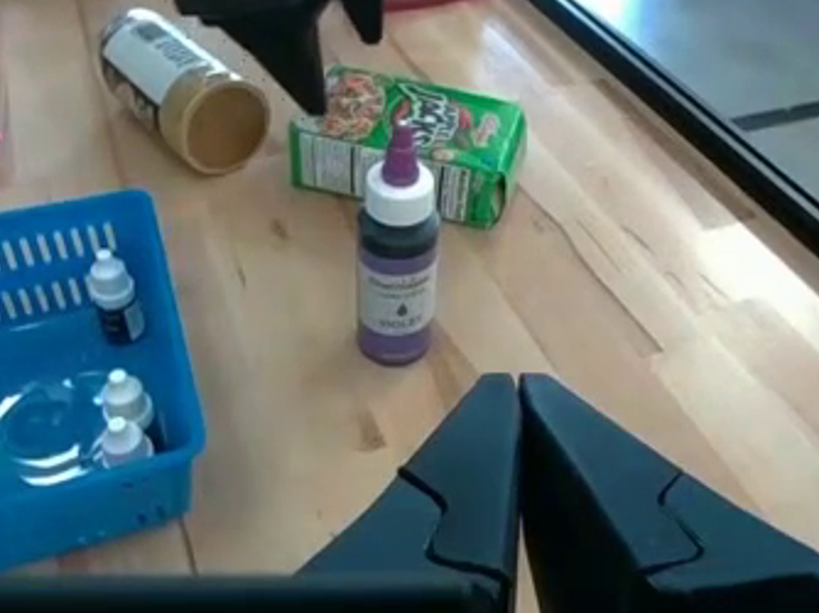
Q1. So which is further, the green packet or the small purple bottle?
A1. the green packet

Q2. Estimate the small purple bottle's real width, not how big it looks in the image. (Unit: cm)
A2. 3.1cm

